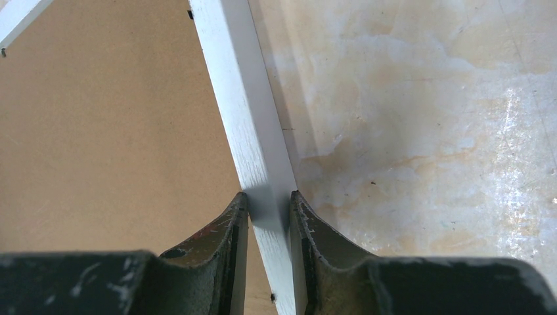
Out of pixel [155, 225] and pixel [228, 71], closest to the camera is pixel [228, 71].
The distance from the camera to pixel [286, 71] comes out to 14.7 cm.
Between pixel [339, 37] and pixel [1, 221], the greater distance from the camera belongs to pixel [1, 221].
Between pixel [145, 280] and pixel [375, 177], the one that lies farther from the camera is pixel [375, 177].
From pixel [155, 225] to pixel [228, 71] it is 13.1 cm.
